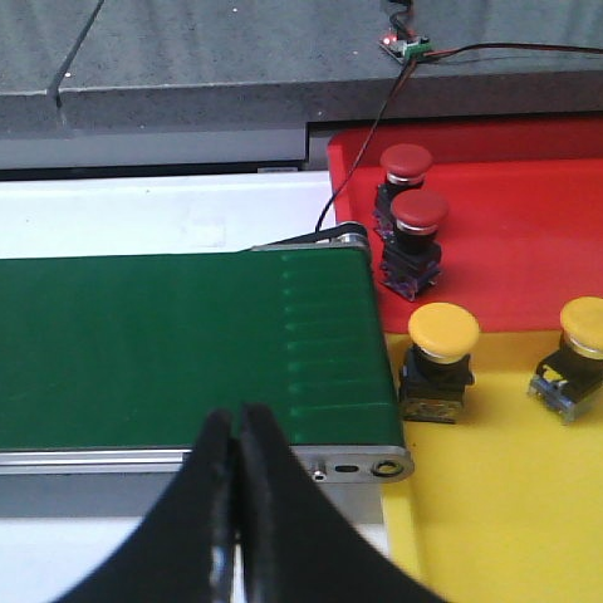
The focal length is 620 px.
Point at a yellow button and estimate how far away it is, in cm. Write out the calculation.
Position in the image: (442, 329)
Endpoints: (419, 309), (468, 349)
Span in pixels = √((468 − 419)² + (349 − 309)²) = 63 px
True span ≈ 3.5 cm
Distance = focal length × true span ÷ span in pixels = 620 × 3.5 ÷ 63 = 34.4 cm
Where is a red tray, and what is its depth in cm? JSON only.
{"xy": [540, 231], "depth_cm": 50.1}
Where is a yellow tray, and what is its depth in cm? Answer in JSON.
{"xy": [518, 508], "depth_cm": 34.1}
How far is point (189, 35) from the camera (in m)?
0.605
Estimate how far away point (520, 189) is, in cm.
54.2
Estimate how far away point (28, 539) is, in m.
0.353
